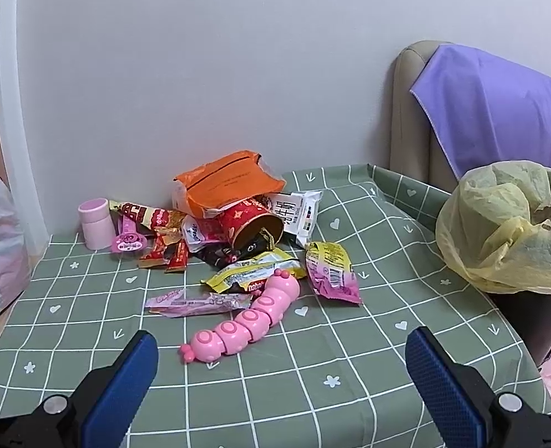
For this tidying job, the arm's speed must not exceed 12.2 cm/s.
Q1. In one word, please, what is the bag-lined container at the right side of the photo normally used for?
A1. Rubbish

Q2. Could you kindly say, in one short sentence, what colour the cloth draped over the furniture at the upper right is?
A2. The draped cloth is purple.

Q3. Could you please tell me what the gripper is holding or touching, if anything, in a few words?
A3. Nothing at all

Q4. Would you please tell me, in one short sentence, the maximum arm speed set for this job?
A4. The maximum arm speed is 12.2 cm/s.

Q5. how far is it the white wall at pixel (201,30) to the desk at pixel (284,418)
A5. Between the white wall at pixel (201,30) and the desk at pixel (284,418), the distance is 0.518 metres.

